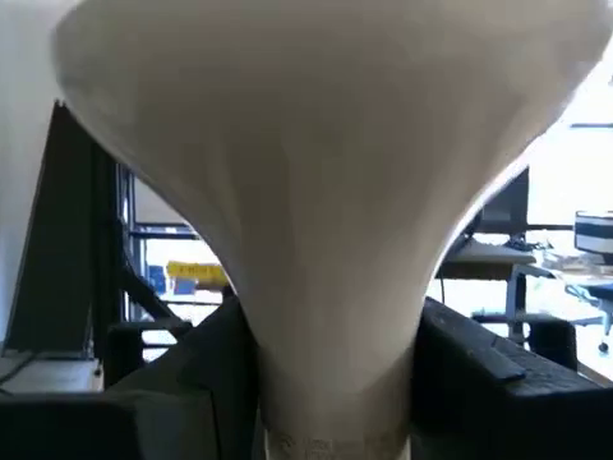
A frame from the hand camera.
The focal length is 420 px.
<question>i need the depth for the point at (263, 184)
A) 6.5 cm B) 21.7 cm C) 11.9 cm</question>
<answer>A</answer>
<question>Please report the distance between the lens and the point at (56, 152).
A) 245.2 cm B) 509.6 cm</question>
<answer>A</answer>
<question>whats closer to the camera the point at (456, 208) or the point at (599, 202)
A) the point at (599, 202) B) the point at (456, 208)</question>
<answer>B</answer>
<question>How far back from the lens is the point at (529, 109)?
A) 3.1 cm B) 6.5 cm</question>
<answer>B</answer>
<question>Estimate the distance between the camera and the point at (484, 409).
A) 6.2 cm B) 2.3 cm C) 1.4 cm D) 3.8 cm</question>
<answer>A</answer>
